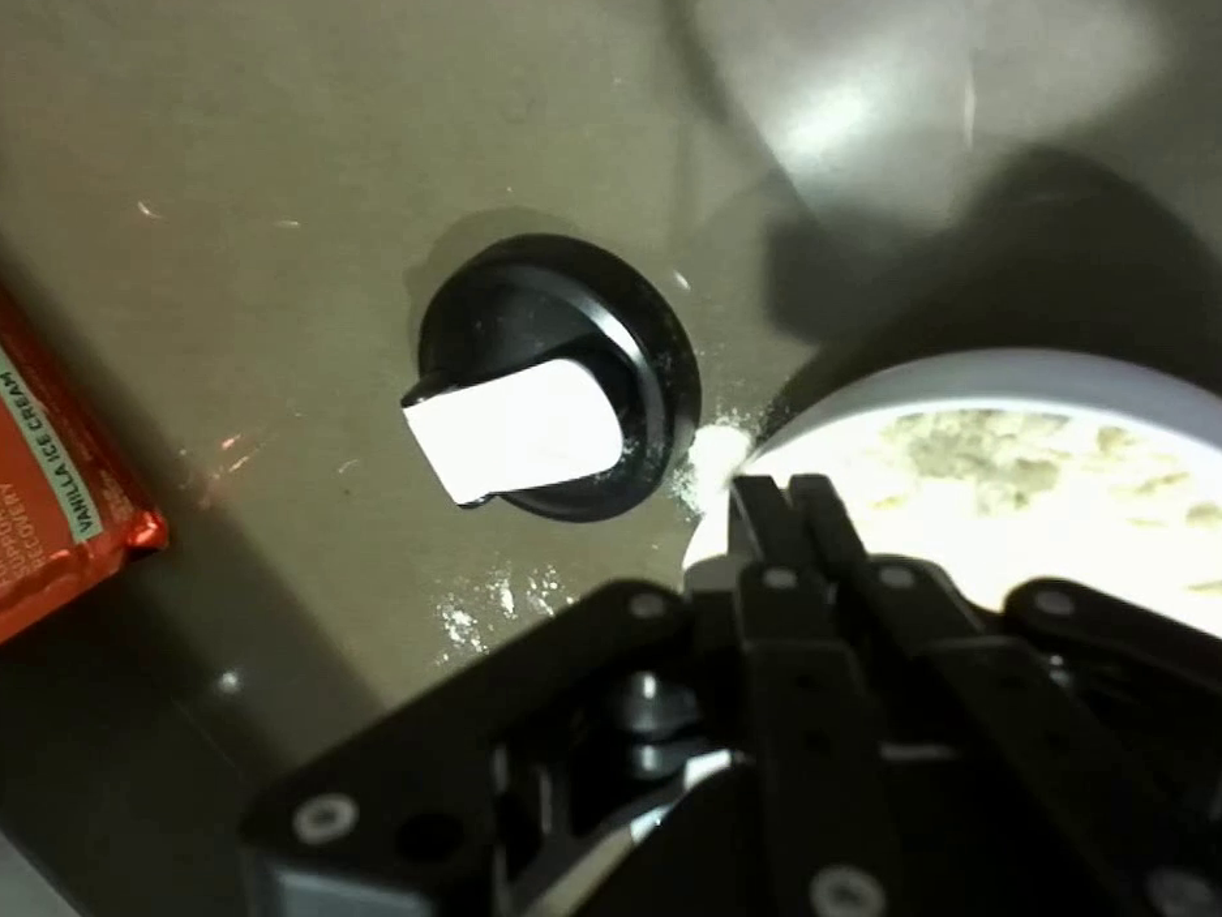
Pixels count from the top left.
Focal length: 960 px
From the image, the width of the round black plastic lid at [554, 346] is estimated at 92 mm.
